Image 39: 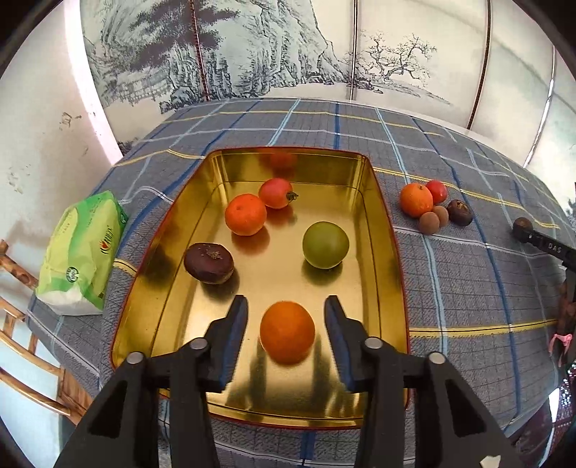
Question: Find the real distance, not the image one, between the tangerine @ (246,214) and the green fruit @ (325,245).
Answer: It comes to 2.9 in.

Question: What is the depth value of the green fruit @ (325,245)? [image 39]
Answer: Looks like 6.5 in.

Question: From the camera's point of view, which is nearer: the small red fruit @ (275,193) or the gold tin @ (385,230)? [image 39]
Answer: It looks like the gold tin is nearer.

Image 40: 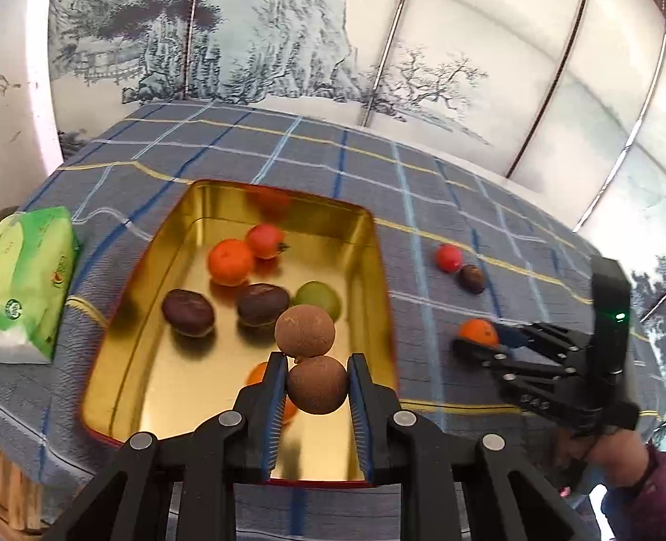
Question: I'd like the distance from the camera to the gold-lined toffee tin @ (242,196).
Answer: About 10.8 in from the camera.

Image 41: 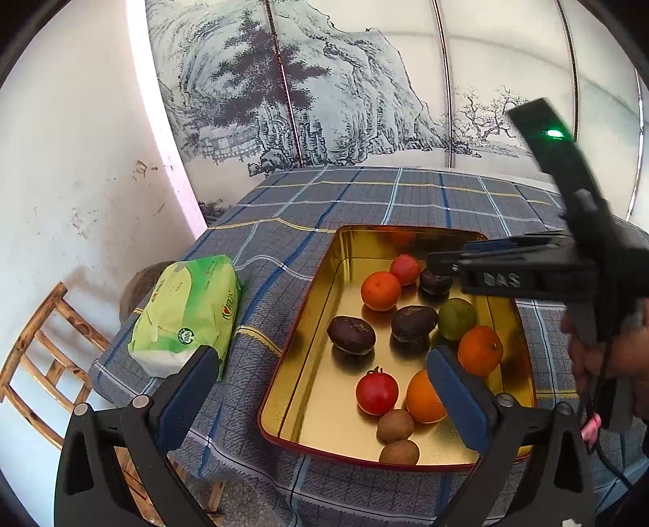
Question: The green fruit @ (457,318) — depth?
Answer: The depth is 7.3 in.

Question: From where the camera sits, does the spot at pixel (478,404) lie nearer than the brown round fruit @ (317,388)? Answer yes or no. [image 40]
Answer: No.

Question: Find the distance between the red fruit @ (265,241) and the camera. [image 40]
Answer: Maybe 10.0 in.

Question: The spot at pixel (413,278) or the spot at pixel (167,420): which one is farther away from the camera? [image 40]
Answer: The farther one is the spot at pixel (413,278).

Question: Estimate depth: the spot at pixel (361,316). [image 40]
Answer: About 9.9 in from the camera.

